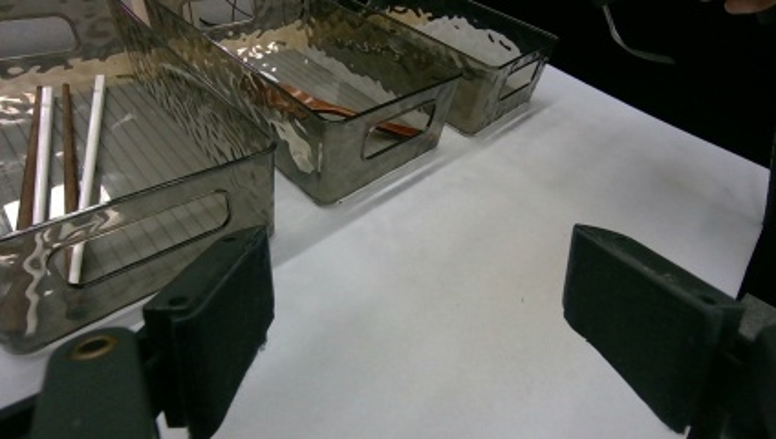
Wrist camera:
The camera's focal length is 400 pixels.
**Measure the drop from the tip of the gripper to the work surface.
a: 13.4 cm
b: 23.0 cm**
a

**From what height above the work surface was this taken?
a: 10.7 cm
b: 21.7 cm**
b

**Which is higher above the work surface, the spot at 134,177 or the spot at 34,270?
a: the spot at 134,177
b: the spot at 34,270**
b

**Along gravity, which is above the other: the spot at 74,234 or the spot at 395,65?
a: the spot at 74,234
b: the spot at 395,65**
a

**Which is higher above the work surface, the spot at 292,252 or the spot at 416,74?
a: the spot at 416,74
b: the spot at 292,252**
a

